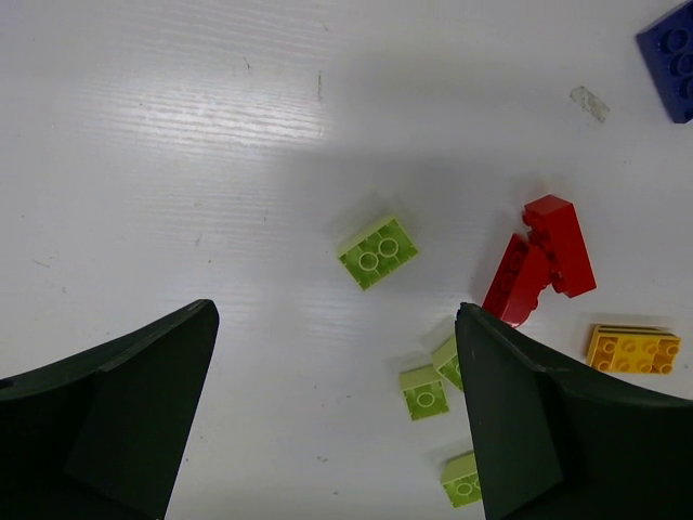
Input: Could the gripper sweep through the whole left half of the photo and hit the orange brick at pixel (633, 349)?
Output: no
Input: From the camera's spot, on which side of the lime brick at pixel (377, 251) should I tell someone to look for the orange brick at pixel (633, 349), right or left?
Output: right
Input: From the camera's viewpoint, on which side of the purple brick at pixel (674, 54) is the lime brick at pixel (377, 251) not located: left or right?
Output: right
